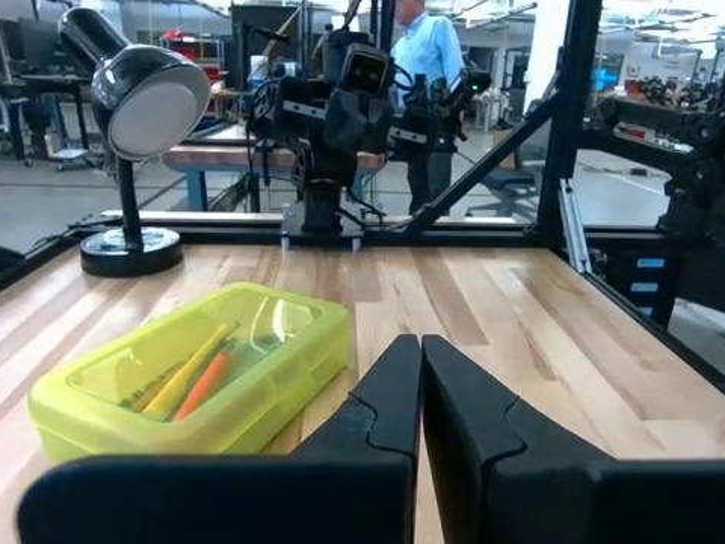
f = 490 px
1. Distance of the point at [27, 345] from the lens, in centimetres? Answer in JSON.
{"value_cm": 47.5}
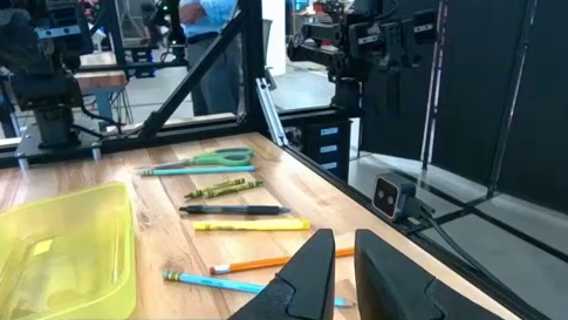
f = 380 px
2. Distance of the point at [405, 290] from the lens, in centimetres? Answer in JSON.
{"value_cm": 6.7}
